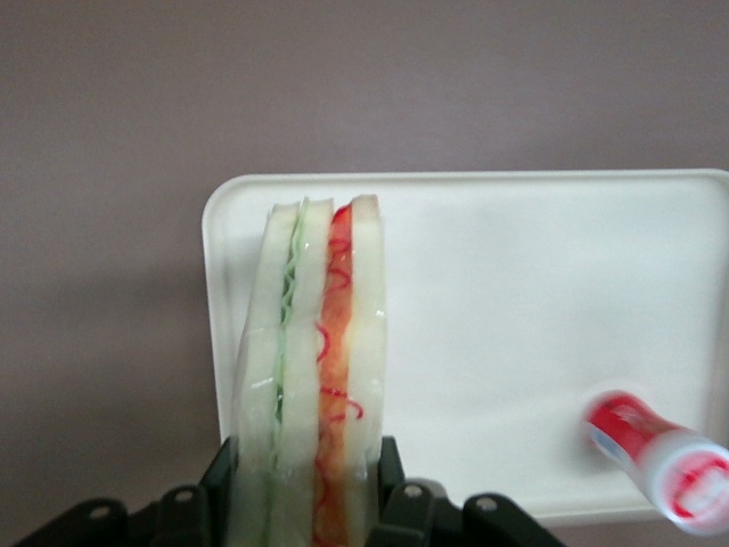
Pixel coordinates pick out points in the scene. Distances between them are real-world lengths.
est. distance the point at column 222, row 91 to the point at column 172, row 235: 9.9 centimeters
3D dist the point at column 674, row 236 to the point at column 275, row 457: 32.2 centimeters
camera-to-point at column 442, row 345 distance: 31.7 centimeters
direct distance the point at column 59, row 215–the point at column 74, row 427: 15.0 centimeters
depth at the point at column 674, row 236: 31.8 centimeters
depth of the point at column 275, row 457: 13.6 centimeters
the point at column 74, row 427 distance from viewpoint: 31.3 centimeters
